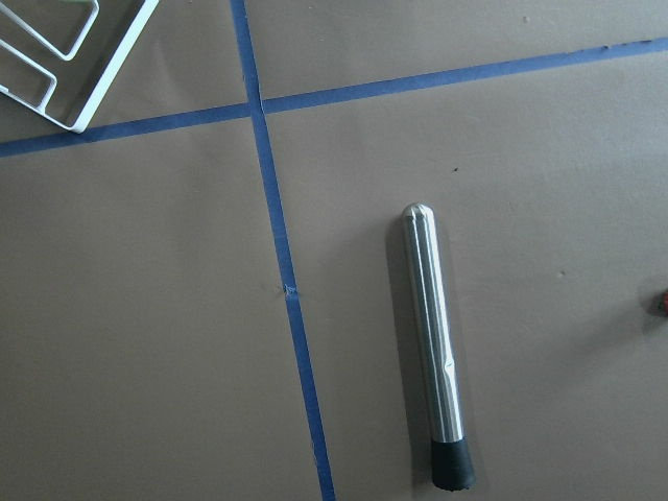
Operator: is point (332, 272) further away than 0.2m from cam
Robot: Yep
Operator: Quick one: depth of point (190, 34) in m? Leave out the unit.
Robot: 0.336
Operator: Tell me the distance from the viewpoint to point (633, 110). I need it in m. Leave out the unit.
Robot: 0.365
Operator: Point (460, 89): less than 0.2m from camera?
Robot: Nope
Operator: How far is point (384, 346) from me, looking through this camera in m? Leave out the unit.
Robot: 0.361
Operator: What's the camera's distance to point (402, 148) in m? Leave out the unit.
Robot: 0.353
Operator: Tell me the distance from the viewpoint to point (243, 464). I need it in m. Leave out the unit.
Robot: 0.358
